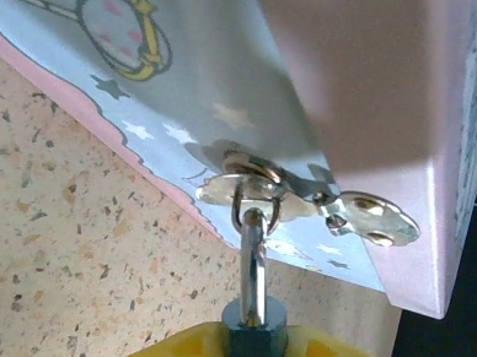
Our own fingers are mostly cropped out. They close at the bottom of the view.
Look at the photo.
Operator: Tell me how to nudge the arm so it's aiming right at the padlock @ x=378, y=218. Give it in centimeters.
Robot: 2.0 cm right and 3.1 cm up
